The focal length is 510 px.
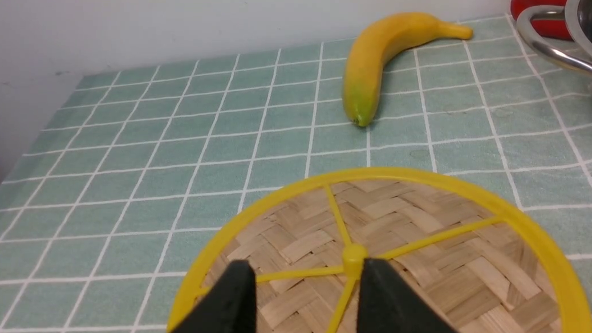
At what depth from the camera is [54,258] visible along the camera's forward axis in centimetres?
37.8

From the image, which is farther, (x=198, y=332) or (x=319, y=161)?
(x=319, y=161)

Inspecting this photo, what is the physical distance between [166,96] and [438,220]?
0.34m

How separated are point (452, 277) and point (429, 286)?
0.01 m

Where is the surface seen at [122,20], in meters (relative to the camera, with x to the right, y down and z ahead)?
(-0.192, -0.162, 0.572)

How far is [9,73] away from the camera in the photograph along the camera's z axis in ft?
2.07

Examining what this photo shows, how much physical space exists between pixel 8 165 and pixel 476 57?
63.7 cm

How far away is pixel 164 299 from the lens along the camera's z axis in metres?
0.33

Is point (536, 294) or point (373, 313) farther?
point (536, 294)

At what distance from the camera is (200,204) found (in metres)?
0.39

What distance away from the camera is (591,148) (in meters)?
0.35

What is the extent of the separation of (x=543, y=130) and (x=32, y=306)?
0.38 metres

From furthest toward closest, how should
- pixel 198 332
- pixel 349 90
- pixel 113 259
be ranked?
1. pixel 349 90
2. pixel 113 259
3. pixel 198 332

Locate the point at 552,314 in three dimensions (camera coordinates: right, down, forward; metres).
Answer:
(0.121, 0.070, 0.245)

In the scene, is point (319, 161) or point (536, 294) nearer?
point (536, 294)

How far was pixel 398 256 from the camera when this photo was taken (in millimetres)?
289

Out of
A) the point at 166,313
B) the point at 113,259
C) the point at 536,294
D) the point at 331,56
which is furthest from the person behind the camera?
the point at 331,56

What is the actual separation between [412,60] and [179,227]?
0.27m

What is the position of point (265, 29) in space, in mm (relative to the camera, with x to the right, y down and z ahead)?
(-34, -151, 568)

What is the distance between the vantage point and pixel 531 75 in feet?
1.43

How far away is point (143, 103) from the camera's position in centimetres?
53.5

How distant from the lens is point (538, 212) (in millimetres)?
320

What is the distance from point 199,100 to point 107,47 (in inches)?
6.23
